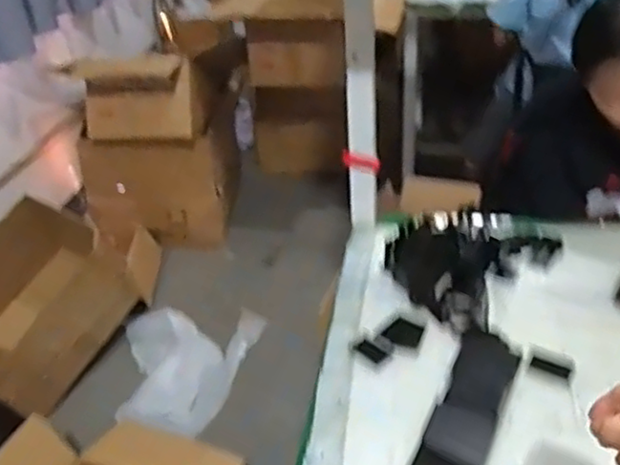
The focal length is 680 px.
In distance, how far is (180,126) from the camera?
7.353 feet

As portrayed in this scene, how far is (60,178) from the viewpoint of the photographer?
2492mm

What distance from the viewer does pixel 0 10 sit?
2.009 metres

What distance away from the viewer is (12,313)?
2060 mm

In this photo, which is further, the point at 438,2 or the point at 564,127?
the point at 438,2

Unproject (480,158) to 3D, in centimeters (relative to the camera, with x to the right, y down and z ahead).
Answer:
(61.7, -26.7, 245.1)

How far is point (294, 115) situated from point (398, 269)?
1.844m

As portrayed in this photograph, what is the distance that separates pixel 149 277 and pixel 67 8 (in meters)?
1.027

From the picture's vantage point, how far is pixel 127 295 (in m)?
1.939

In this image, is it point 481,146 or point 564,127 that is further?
point 481,146

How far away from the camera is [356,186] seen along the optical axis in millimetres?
1125

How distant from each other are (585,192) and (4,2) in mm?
1734

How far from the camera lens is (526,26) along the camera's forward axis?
6.364 ft

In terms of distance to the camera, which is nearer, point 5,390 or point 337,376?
point 337,376

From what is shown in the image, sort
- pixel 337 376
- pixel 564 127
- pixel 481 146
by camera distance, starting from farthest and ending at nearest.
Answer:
pixel 481 146
pixel 564 127
pixel 337 376

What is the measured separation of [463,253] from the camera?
1023mm

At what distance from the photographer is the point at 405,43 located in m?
2.392

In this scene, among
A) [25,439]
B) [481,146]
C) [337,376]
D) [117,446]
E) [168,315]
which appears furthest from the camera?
[481,146]

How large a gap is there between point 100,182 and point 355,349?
175.9cm

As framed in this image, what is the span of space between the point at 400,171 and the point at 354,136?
1.433m

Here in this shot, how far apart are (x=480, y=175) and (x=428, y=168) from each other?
0.200m

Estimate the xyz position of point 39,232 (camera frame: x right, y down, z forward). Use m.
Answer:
(-0.811, 0.000, 2.023)

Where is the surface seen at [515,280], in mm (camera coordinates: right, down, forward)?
(311, 72, 1027)
